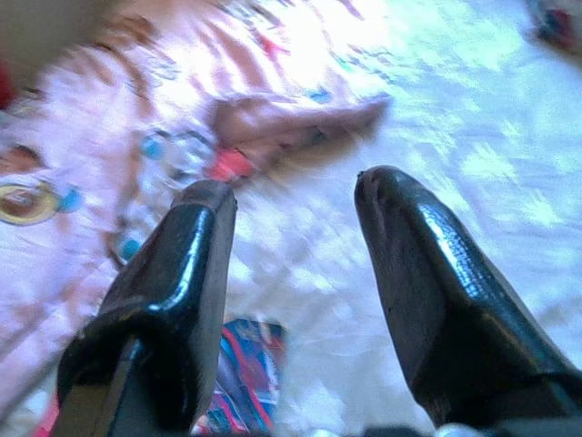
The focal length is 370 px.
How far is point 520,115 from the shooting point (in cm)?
64.4

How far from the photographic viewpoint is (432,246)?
0.06 meters

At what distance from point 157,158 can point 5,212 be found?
0.19 metres

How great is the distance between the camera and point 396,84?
0.71m

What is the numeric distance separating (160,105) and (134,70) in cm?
14.5

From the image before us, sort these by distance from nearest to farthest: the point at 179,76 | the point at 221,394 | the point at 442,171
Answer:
1. the point at 221,394
2. the point at 442,171
3. the point at 179,76

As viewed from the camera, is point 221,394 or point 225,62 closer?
point 221,394

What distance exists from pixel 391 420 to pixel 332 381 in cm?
6.5

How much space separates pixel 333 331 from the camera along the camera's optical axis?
1.319ft

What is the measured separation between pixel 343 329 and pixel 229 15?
2.549 feet

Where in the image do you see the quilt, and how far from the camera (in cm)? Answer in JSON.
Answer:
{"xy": [108, 137], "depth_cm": 57.4}

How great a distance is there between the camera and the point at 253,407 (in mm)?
343

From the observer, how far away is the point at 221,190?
0.283 ft

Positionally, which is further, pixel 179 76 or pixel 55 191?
pixel 179 76

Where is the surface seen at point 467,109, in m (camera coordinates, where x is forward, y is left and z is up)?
(0.656, -0.327, 0.192)

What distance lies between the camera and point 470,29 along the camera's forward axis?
2.761 ft

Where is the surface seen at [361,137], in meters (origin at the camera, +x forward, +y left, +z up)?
(0.608, -0.122, 0.129)

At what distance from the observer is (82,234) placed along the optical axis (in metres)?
0.43
